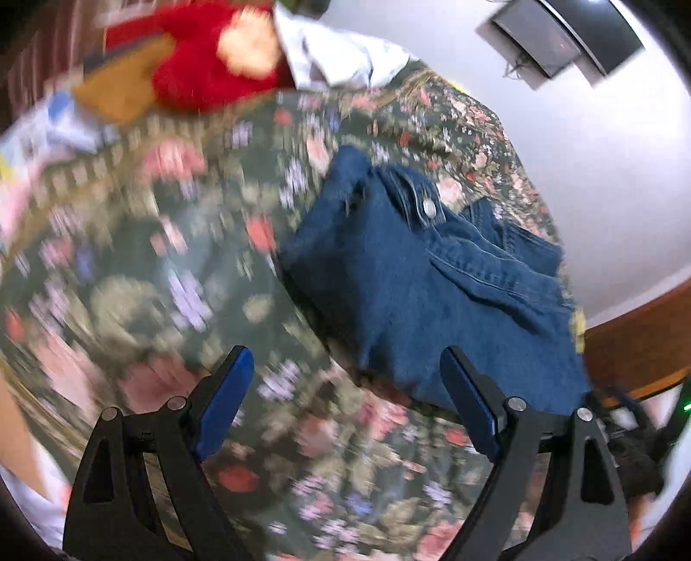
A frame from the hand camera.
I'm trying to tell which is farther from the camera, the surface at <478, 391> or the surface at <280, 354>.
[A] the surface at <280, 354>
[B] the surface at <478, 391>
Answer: [A] the surface at <280, 354>
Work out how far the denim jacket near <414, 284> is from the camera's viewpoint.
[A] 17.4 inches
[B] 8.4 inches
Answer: [B] 8.4 inches
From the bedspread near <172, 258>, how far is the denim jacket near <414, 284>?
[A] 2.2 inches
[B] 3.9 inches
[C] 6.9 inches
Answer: [C] 6.9 inches
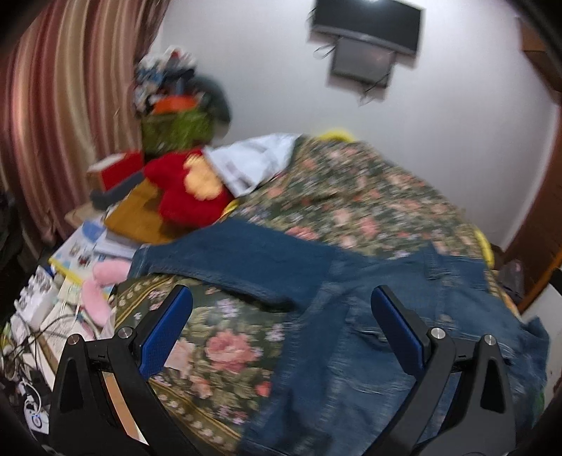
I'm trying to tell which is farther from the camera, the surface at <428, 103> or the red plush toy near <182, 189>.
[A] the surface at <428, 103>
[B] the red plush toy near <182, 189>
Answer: [A] the surface at <428, 103>
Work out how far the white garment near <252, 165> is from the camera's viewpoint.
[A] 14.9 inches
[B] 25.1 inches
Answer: [B] 25.1 inches
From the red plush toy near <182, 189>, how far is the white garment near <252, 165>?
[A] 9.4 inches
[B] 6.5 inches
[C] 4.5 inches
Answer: [A] 9.4 inches
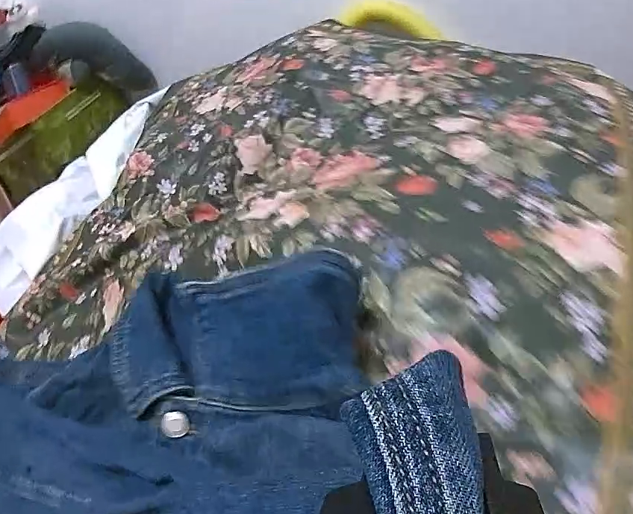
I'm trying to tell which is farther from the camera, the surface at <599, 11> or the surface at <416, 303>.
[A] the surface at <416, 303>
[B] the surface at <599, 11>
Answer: [B] the surface at <599, 11>
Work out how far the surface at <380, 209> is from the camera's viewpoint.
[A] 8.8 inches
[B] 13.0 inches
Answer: [B] 13.0 inches
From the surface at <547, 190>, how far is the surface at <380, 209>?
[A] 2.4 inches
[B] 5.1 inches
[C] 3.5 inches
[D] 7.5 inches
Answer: [B] 5.1 inches
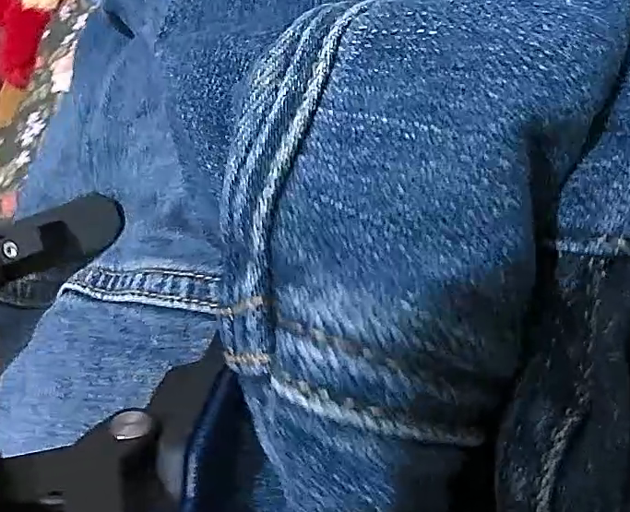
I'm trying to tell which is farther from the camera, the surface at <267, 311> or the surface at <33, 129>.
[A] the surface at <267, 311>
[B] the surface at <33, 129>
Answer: [B] the surface at <33, 129>
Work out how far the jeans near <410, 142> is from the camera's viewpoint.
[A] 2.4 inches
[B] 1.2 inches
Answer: [A] 2.4 inches
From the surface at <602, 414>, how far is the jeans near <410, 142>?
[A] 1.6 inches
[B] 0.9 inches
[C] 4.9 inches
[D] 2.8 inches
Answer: [A] 1.6 inches
